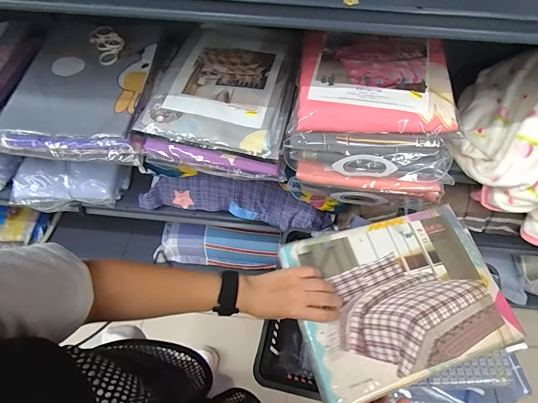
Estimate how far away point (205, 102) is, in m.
0.729
